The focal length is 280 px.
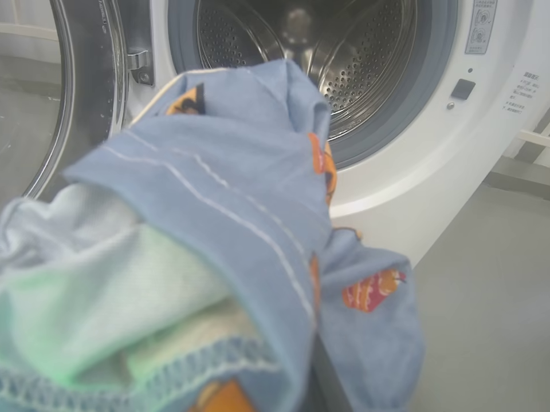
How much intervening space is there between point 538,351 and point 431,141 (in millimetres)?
582

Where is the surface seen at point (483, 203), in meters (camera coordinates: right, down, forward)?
(0.772, -0.007, 1.081)

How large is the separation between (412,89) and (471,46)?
71 mm

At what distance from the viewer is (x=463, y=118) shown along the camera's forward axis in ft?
1.188

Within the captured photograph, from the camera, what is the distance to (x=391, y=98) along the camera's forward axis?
0.367 m

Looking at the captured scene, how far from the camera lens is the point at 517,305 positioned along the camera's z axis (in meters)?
0.710

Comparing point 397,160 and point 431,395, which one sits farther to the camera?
point 431,395

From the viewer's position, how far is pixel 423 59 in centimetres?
32.3

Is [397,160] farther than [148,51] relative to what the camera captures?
Yes

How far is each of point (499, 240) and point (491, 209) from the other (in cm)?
19.6

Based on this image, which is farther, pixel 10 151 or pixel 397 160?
pixel 10 151

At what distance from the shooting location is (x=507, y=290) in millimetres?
740

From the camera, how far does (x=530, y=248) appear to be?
916mm

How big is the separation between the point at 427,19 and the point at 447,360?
22.89 inches

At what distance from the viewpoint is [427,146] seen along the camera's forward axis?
0.389 m

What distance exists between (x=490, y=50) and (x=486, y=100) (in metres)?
0.056

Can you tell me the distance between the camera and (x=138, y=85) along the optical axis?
1.101 feet

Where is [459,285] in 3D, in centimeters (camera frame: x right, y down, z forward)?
(45.4, 19.8, 72.1)

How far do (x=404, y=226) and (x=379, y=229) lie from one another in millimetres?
38

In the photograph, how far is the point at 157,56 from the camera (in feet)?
1.032

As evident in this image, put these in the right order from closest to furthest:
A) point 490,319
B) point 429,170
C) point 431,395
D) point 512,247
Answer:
point 429,170
point 431,395
point 490,319
point 512,247

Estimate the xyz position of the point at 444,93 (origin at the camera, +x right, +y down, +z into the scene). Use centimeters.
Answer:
(20.4, -13.6, 34.6)

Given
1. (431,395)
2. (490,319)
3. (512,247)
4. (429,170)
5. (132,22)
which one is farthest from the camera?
(512,247)
